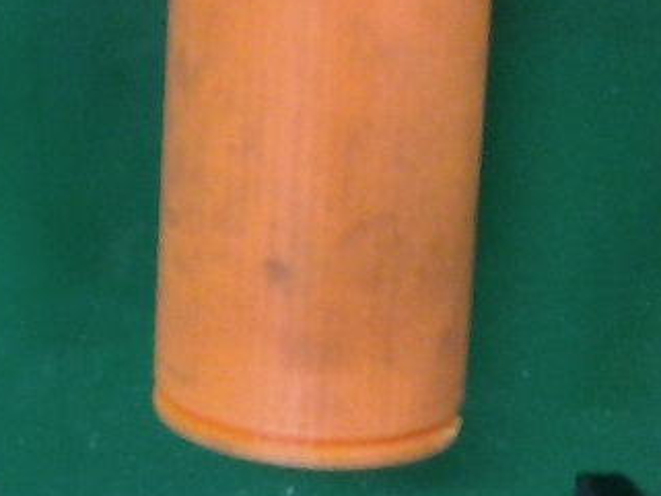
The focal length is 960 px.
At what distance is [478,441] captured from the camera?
0.553 ft

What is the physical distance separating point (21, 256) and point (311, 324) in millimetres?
59

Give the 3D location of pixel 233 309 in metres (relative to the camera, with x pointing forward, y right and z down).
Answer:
(0.129, -0.013, 0.008)

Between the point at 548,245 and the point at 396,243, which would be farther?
the point at 548,245

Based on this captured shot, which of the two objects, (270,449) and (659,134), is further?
(659,134)

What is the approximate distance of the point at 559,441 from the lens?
0.169m

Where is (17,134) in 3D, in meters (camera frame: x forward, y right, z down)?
(0.155, -0.052, -0.019)

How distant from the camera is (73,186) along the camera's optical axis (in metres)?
0.157

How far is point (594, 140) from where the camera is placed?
0.522 ft

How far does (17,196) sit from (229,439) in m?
0.057

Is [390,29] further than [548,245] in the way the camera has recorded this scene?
No

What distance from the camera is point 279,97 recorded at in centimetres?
12.3

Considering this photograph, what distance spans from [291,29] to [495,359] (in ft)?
0.235

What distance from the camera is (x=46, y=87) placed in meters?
0.154

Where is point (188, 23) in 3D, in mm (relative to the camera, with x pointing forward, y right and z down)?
(128, -19, -31)

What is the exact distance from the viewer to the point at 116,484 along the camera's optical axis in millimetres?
167

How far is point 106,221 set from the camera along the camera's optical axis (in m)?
0.158

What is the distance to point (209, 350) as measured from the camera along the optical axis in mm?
132

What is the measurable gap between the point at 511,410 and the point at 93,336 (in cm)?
7.1

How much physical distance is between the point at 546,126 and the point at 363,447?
0.061m
